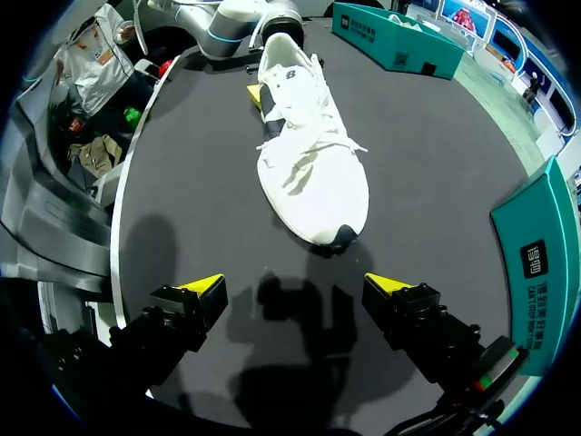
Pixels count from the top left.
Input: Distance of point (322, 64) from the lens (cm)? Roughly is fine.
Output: about 26 cm
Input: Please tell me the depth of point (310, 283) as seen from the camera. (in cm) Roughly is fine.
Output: about 19 cm
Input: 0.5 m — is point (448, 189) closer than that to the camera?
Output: yep
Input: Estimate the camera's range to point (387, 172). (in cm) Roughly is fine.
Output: about 23 cm
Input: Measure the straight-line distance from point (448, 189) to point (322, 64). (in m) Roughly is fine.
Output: about 0.29 m
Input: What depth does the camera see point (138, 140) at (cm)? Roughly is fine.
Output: about 32 cm
